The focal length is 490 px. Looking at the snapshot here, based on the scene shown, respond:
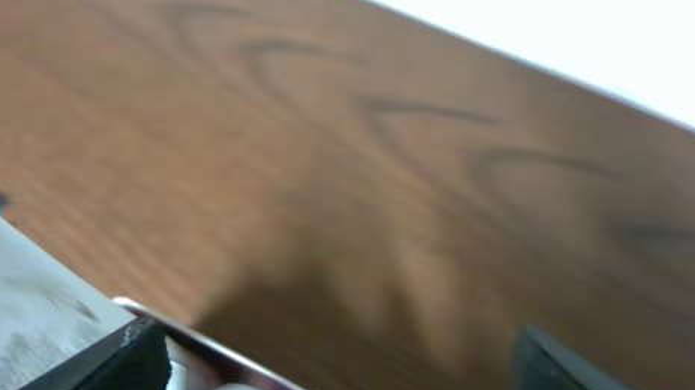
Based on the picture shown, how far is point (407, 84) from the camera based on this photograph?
0.38m

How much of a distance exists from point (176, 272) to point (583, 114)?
12.25 inches

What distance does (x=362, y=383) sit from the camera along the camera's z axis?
0.29 metres

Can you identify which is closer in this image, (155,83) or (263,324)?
(263,324)

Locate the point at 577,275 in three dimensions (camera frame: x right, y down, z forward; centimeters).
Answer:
(14.5, 5.1, 31.3)

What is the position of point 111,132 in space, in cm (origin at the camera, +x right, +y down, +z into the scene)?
(-18.0, -4.8, 36.3)

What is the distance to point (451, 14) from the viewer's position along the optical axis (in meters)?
0.39

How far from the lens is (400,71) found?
386 millimetres

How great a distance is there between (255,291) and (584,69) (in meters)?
0.29

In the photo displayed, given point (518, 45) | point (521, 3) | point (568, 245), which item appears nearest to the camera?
point (568, 245)

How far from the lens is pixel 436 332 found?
11.73 inches

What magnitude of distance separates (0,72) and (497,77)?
406 millimetres

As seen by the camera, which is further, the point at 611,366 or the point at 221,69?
the point at 221,69

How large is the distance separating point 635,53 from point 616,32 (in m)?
0.02

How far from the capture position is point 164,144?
0.36 m

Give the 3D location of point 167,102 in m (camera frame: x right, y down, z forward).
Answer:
(-0.141, -0.072, 0.375)

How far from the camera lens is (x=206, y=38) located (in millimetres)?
404

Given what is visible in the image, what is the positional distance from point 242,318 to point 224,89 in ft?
0.59

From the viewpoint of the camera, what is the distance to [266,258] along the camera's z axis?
1.046 ft

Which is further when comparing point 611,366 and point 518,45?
point 518,45

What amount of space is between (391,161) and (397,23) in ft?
0.44

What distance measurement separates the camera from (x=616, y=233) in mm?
325

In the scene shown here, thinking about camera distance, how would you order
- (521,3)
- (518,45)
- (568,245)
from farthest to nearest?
(518,45)
(521,3)
(568,245)
